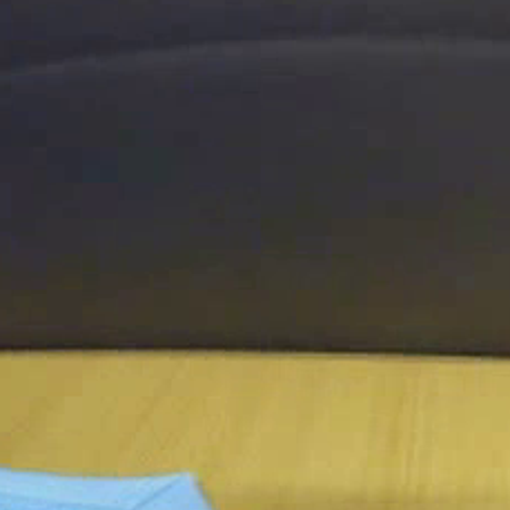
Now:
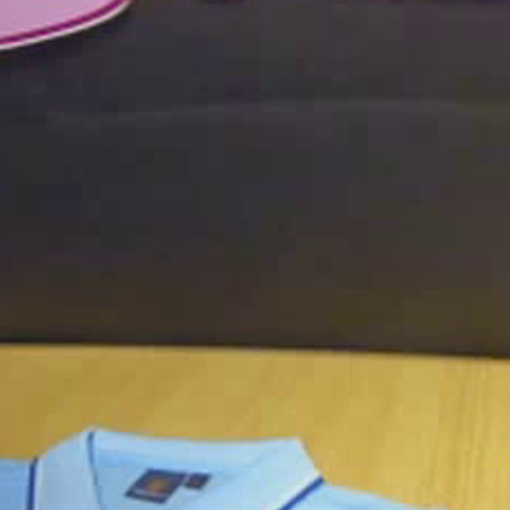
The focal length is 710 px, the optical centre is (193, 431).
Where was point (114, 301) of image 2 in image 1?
out of view
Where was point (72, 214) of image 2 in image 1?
out of view
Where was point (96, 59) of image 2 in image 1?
out of view
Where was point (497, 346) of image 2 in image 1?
[437, 336]
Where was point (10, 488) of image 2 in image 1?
out of view
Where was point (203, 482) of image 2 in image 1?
out of view
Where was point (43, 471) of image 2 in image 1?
out of view
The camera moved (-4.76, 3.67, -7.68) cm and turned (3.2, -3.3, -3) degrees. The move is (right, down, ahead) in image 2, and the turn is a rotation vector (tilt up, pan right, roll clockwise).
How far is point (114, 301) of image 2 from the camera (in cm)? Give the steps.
Match in image 1: out of view, so can't triangulate
Depth: about 57.1 cm
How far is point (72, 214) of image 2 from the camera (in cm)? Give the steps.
Match in image 1: out of view, so can't triangulate
Depth: about 50.3 cm
